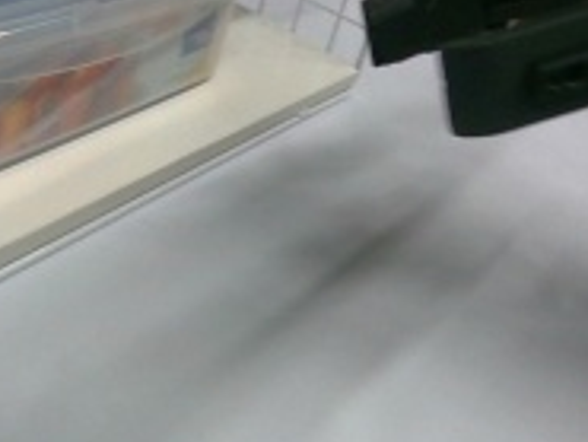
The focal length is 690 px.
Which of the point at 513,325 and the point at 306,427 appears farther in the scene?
the point at 513,325

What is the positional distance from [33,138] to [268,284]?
10.4 cm

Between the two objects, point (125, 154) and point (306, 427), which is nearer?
point (306, 427)

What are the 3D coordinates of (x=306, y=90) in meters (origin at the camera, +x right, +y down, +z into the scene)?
(0.006, -0.068, 0.368)

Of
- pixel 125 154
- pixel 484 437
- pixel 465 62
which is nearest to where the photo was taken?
pixel 465 62

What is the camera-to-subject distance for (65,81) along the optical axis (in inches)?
9.65

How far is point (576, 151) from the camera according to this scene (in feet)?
1.432

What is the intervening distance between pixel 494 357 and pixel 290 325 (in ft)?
0.266

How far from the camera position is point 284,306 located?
0.842ft

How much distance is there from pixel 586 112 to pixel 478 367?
0.290 metres

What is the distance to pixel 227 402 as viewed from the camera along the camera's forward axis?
216 millimetres

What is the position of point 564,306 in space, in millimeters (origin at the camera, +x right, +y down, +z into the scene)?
(116, 38, 308)

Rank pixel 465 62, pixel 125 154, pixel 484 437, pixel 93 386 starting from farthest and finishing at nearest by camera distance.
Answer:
pixel 125 154 → pixel 484 437 → pixel 93 386 → pixel 465 62

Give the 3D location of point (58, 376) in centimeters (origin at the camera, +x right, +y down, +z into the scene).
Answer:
(-7.2, 4.8, 20.4)

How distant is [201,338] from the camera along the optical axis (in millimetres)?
233

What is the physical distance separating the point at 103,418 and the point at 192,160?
0.431ft

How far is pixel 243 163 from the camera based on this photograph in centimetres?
32.2

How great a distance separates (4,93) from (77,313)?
77 mm

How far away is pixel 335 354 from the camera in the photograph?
0.805ft

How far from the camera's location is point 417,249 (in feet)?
1.016

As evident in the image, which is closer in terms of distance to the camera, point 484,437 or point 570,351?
point 484,437

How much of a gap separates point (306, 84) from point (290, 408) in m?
0.203

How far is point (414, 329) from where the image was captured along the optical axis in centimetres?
26.9
